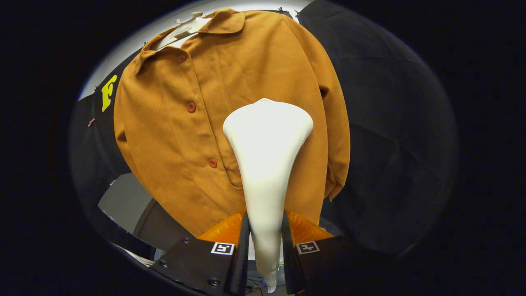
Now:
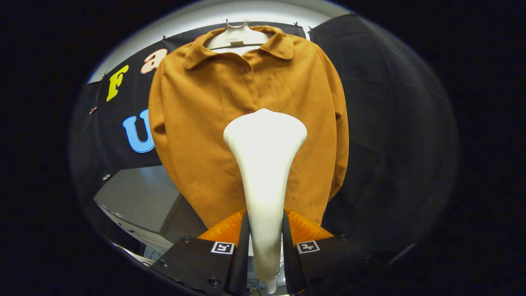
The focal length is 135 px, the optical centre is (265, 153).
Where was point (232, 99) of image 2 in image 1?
[172, 93]
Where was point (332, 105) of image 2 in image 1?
[313, 76]
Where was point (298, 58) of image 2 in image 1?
[250, 29]
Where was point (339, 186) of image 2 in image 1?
[341, 185]
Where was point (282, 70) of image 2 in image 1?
[229, 46]
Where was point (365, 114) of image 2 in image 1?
[370, 96]
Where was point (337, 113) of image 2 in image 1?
[322, 87]
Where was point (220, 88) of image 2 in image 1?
[161, 84]
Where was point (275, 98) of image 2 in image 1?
[221, 80]
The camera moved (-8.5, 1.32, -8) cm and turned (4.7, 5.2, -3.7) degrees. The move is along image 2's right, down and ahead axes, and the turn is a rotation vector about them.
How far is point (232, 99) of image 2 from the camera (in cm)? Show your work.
Match in image 1: (172, 93)
Lens distortion: too large to triangulate
Estimated depth ≈ 21.9 cm
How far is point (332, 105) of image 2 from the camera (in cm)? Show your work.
Match in image 1: (313, 76)
Lens distortion: too large to triangulate
Estimated depth ≈ 24.0 cm
